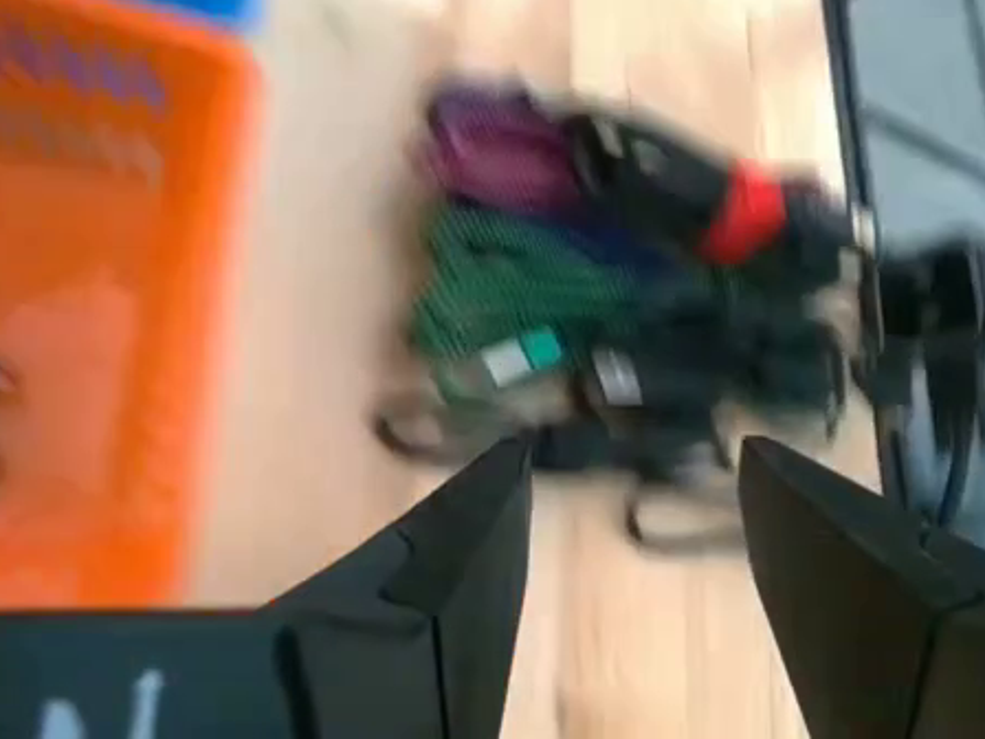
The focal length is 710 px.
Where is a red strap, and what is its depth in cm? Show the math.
Location: (748, 225)
Endpoints: (727, 265), (768, 177)
Size in the image = √((768 - 727)² + (265 - 177)²) = 97 px
Physical size ≈ 3.0 cm
Distance = focal length × physical size / size in the image = 710 × 3.0 / 97 = 22.0 cm
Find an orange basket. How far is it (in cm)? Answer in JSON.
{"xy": [58, 100], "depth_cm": 15.2}
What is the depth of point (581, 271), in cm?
21.7
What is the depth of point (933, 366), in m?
0.284
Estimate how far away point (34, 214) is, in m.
0.166
